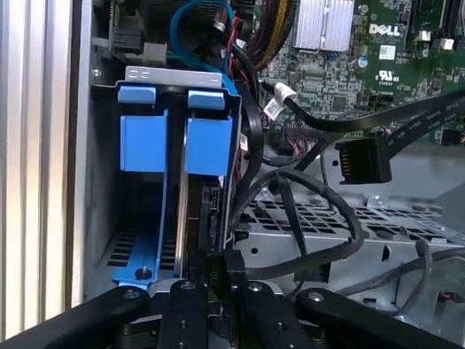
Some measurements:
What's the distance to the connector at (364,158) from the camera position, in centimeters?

Somewhere near 10.7 centimeters.

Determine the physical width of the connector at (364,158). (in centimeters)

1.5 centimeters wide.

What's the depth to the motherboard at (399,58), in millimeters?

Looks like 292 millimeters.

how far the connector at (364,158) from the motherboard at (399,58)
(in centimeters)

The distance is about 23.8 centimeters.

